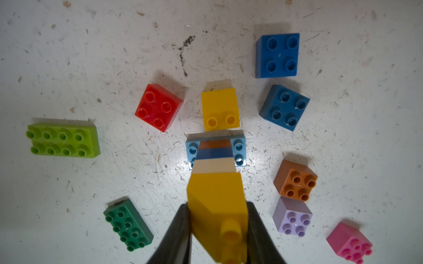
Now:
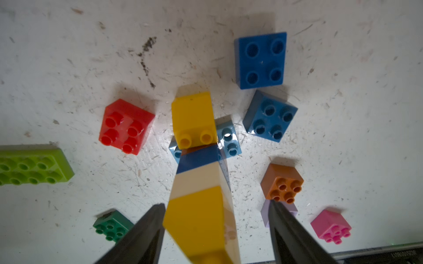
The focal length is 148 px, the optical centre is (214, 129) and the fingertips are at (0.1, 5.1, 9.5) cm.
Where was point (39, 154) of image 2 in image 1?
[78, 127]
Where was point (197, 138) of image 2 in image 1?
[222, 120]
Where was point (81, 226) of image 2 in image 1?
[90, 215]
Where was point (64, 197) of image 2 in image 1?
[83, 178]
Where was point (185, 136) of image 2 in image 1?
[212, 117]
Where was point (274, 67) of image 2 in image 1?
[290, 59]
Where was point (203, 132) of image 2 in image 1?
[228, 115]
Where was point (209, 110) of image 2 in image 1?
[233, 97]
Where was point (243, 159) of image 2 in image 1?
[258, 152]
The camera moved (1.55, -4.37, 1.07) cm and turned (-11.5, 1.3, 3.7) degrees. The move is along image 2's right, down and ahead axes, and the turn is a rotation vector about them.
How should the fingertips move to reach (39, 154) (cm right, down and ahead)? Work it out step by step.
Same point in image 1: (78, 127)
Lens distortion: small
With the camera's turn undone = (78, 127) rotated by (11.5, -1.3, -3.7) degrees = (68, 106)
Shift in y = 106 - 154 = -48 px
Pixels from centre = 106 - 129 = -23 px
Depth = (focal length * move down - pixels from centre * move ahead) / shift = (148 * (-4.37) - (-23) * 1.07) / (-48) = (-646.76 - (-24.61)) / (-48) = -622.15 / (-48) = 13.0 cm
Right of the camera = (x - centre x) * depth / focal length = (39 - 214) * 13.0 / 148 = -15.4 cm
Down from the camera = (y - centre y) * depth / focal length = (154 - 129) * 13.0 / 148 = 2.2 cm
From the fingertips = (right, down, depth) - fingertips = (-15.4, 2.2, 13.0) - (0.1, 5.1, 9.5) = (-15.5, -2.9, 3.5) cm
If I closed now, would that point be between the fingertips? no
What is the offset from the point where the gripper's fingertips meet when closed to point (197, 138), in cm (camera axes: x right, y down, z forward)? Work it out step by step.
Same point in image 1: (222, 120)
Lens distortion: small
With the camera's turn undone = (222, 120) rotated by (11.5, -1.3, -3.7) degrees = (217, 89)
Shift in y = 89 - 138 = -49 px
Pixels from centre = 89 - 129 = -40 px
Depth = (focal length * move down - pixels from centre * move ahead) / shift = (148 * (-4.37) - (-40) * 1.07) / (-49) = (-646.76 - (-42.8)) / (-49) = -603.96 / (-49) = 12.3 cm
Right of the camera = (x - centre x) * depth / focal length = (197 - 214) * 12.3 / 148 = -1.4 cm
Down from the camera = (y - centre y) * depth / focal length = (138 - 129) * 12.3 / 148 = 0.7 cm
From the fingertips = (right, down, depth) - fingertips = (-1.4, 0.7, 12.3) - (0.1, 5.1, 9.5) = (-1.5, -4.4, 2.8) cm
If I closed now, would that point be between the fingertips? no
